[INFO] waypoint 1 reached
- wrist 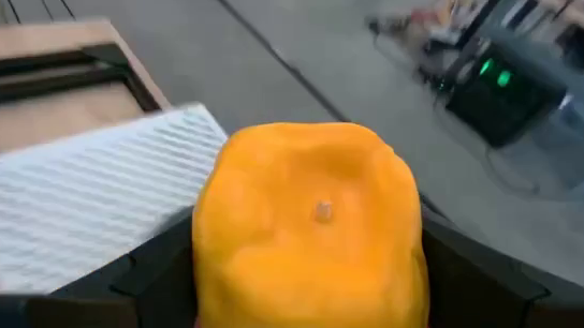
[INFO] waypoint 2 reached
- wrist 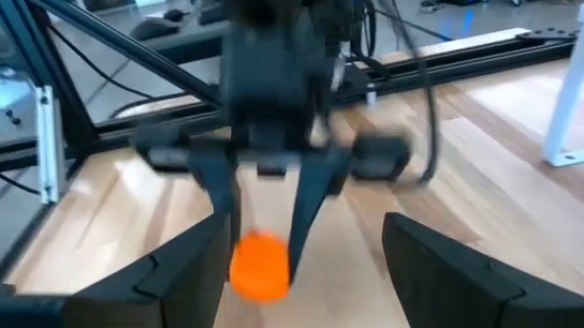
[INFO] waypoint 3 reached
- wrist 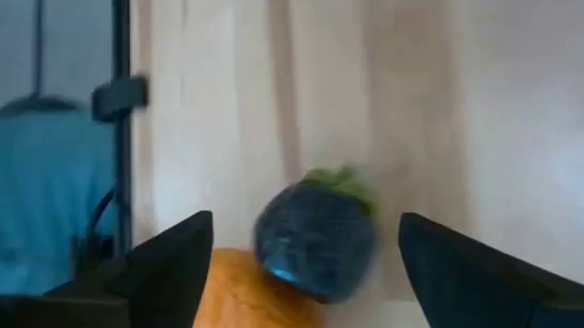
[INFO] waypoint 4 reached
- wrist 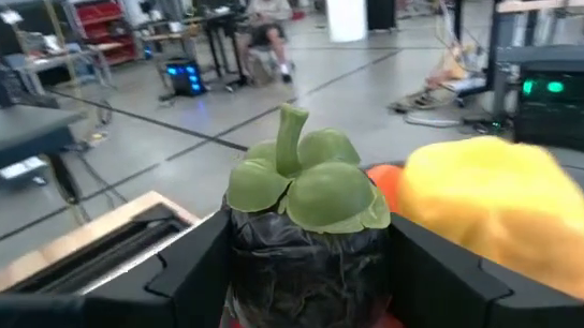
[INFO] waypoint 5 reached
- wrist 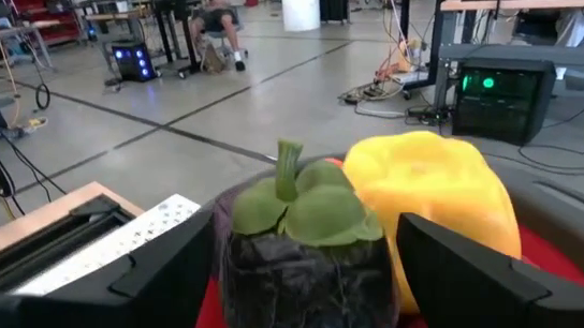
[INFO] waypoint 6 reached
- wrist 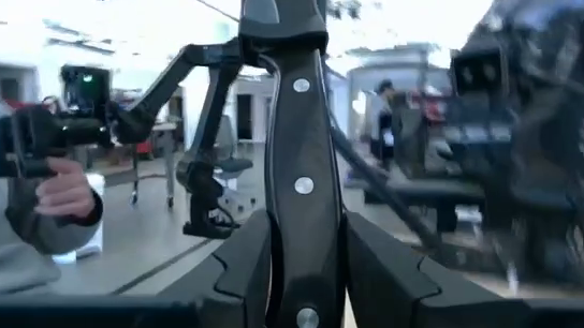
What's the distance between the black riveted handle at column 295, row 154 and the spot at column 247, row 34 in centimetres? 5.2 centimetres
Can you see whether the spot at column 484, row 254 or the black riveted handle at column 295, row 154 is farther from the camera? The spot at column 484, row 254, by depth.
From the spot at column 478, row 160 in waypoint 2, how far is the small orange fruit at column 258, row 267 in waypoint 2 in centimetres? roughly 26.2 centimetres
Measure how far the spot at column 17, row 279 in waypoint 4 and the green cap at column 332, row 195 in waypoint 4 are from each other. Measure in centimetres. About 60.9 centimetres, straight-line.
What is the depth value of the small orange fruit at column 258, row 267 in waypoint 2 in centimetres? Approximately 19.1 centimetres.
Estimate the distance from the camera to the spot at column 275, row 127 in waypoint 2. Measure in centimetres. Somewhere near 22.0 centimetres.
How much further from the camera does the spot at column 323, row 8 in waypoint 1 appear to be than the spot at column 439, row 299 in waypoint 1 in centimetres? by 282.1 centimetres
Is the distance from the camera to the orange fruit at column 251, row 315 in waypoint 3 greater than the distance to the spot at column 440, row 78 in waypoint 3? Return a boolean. False
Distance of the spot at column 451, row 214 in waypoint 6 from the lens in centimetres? The spot at column 451, row 214 in waypoint 6 sits about 93.6 centimetres away.
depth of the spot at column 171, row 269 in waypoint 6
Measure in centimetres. Roughly 244.5 centimetres.
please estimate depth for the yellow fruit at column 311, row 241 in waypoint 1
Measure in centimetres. About 8.9 centimetres from the camera.
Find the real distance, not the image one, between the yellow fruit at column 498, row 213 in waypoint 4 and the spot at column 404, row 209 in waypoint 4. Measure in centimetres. Approximately 3.5 centimetres.
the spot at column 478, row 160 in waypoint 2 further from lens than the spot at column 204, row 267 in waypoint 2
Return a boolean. True
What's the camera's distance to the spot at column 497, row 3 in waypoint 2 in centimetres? It's 395.4 centimetres away.
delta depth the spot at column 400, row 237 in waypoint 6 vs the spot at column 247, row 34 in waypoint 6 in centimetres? It's 52.5 centimetres deeper.
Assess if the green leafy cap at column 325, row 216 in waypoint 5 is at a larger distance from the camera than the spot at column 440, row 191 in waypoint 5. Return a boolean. False
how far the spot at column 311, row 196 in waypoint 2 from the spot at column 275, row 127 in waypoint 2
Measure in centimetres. That's roughly 4.9 centimetres.
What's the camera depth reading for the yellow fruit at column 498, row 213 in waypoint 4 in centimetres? The depth is 12.8 centimetres.
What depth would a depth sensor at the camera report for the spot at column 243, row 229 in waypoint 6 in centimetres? 9.1 centimetres or so.
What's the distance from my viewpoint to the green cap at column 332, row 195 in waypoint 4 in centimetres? About 9.0 centimetres.
